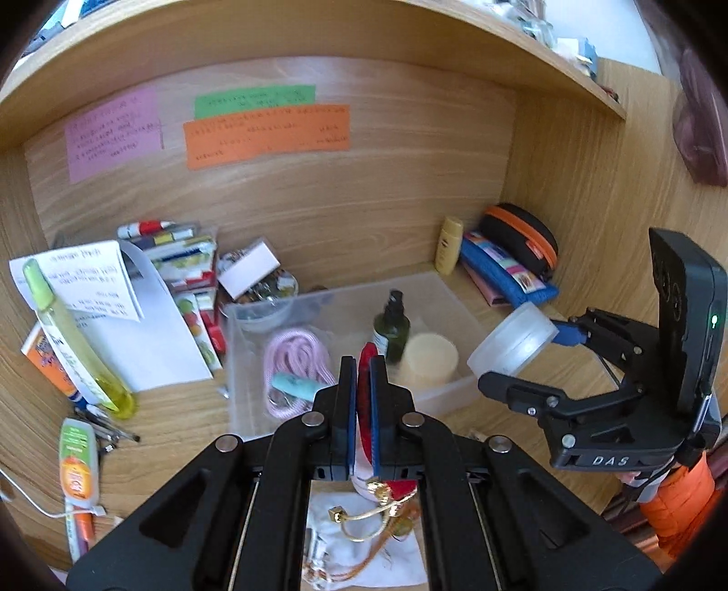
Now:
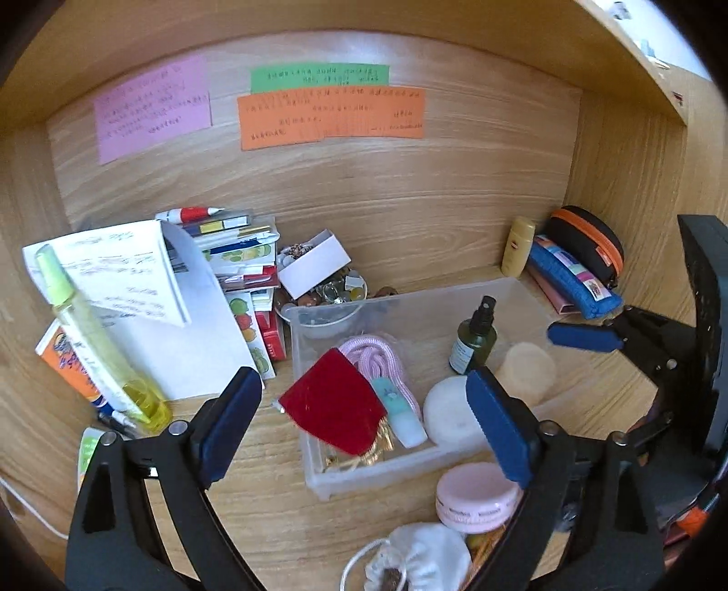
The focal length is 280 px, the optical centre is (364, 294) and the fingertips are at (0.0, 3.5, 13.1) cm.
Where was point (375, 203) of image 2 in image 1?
[306, 210]
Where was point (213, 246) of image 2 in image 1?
[164, 255]
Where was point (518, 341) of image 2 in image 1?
[425, 331]
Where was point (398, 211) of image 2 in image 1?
[328, 217]
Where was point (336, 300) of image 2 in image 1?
[268, 298]
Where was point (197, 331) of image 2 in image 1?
[151, 327]
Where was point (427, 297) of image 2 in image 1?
[349, 292]
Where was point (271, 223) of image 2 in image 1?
[212, 234]
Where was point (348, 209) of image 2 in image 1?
[282, 217]
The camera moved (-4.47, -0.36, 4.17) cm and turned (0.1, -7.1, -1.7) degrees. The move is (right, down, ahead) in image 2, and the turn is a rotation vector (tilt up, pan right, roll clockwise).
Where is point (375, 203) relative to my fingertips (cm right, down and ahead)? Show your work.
In image 1: (306, 210)
Lens distortion: too large to triangulate
Depth by eye ≈ 33.3 cm
Right of the camera ≈ 1.3 cm
Down from the camera ≈ -11.3 cm
Offset = (right, down, depth) - fingertips = (1.3, -11.3, 33.3) - (0.0, 3.5, 13.1) = (1.3, -14.8, 20.2) cm
Between the fingers? no
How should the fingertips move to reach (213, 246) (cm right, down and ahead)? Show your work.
In image 1: (164, 255)
Lens distortion: too large to triangulate
Depth by eye ≈ 22.1 cm
Right of the camera ≈ -13.5 cm
Down from the camera ≈ -4.3 cm
Offset = (right, down, depth) - fingertips = (-13.5, -4.3, 22.1) - (0.0, 3.5, 13.1) = (-13.5, -7.8, 9.0) cm
Between the fingers? no
